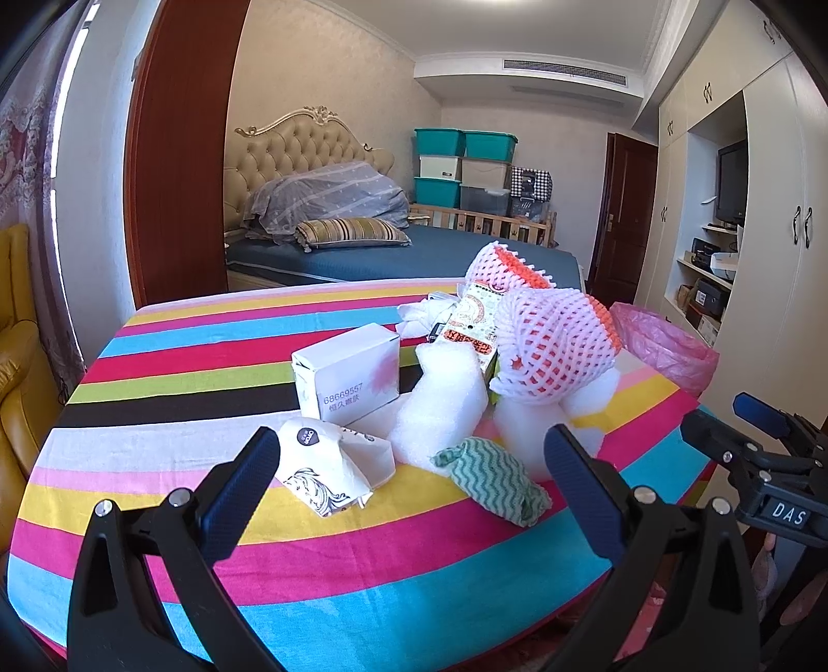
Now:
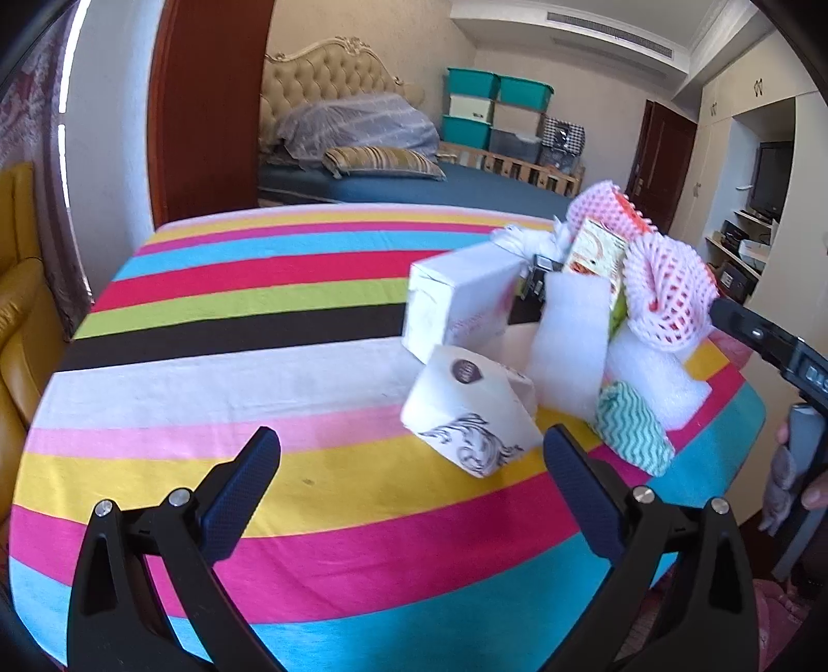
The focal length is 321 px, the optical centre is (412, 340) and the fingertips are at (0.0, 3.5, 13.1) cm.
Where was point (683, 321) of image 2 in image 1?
[542, 373]
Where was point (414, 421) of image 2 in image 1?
[277, 473]
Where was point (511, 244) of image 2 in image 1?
[418, 315]
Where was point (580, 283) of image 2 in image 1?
[446, 351]
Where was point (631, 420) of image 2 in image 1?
[484, 474]
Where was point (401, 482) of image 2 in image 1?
[277, 519]
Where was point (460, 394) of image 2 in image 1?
[302, 453]
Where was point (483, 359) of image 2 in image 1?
[328, 426]
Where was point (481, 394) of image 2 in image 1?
[316, 453]
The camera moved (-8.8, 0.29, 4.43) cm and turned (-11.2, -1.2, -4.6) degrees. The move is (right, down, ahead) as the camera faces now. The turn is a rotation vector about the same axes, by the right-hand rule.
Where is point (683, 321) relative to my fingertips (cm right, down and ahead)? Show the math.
In image 1: (542, 373)
Lens distortion: too large to triangulate
Estimated depth ≈ 15.7 cm
Right of the camera ≈ 18.2 cm
Down from the camera ≈ -1.3 cm
From the fingertips = (right, down, depth) - fingertips = (18.2, -1.3, 15.7) - (0.0, 3.5, 13.1) = (18.2, -4.8, 2.6) cm
Is that point where the fingertips would close? no
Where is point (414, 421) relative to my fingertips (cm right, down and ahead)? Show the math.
In image 1: (277, 473)
Lens distortion: too large to triangulate
Estimated depth ≈ 14.5 cm
Right of the camera = (x - centre x) * depth / focal length = (414 - 412) * 14.5 / 321 = 0.1 cm
Down from the camera = (y - centre y) * depth / focal length = (421 - 340) * 14.5 / 321 = 3.7 cm
From the fingertips = (right, down, depth) - fingertips = (0.1, 3.7, 14.5) - (0.0, 3.5, 13.1) = (0.1, 0.2, 1.4) cm
Is that point where the fingertips would close? maybe
